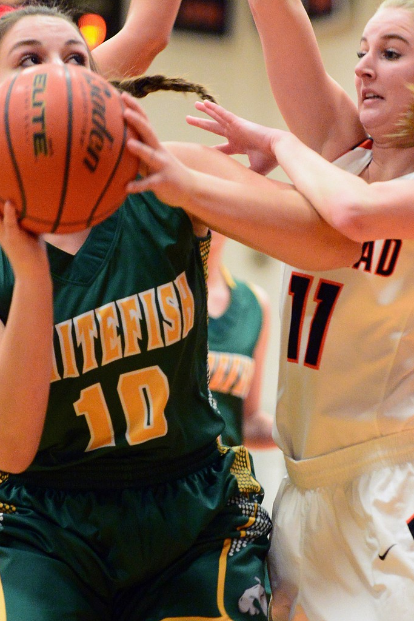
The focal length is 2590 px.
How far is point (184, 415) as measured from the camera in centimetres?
555

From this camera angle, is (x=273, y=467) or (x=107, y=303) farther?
(x=273, y=467)

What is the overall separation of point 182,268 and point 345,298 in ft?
1.68

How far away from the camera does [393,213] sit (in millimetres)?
5471

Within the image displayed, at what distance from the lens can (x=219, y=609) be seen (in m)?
5.38

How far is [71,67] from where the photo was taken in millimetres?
4907

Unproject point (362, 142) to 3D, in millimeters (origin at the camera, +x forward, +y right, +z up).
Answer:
(6458, 388, 419)

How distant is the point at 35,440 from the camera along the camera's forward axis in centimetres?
497

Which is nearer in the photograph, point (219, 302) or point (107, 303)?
point (107, 303)

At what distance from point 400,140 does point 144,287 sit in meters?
0.95

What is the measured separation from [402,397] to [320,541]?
38 cm

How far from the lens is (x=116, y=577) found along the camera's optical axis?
535 cm

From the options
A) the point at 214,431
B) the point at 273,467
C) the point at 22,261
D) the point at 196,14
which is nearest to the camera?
the point at 22,261

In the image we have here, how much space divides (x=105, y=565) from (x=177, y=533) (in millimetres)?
163

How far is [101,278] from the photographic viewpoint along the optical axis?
214 inches

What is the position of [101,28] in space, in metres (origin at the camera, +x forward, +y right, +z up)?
(23.07, -0.94, 2.51)

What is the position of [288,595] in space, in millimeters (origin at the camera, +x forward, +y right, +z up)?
(5987, 188, -656)

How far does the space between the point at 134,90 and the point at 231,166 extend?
1.77 ft

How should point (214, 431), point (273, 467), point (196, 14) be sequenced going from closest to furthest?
point (214, 431) < point (273, 467) < point (196, 14)

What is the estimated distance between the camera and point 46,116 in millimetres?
4695

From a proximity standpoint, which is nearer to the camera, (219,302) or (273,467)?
(219,302)

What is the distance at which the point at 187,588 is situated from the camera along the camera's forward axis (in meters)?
5.38

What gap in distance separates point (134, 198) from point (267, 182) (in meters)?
0.34
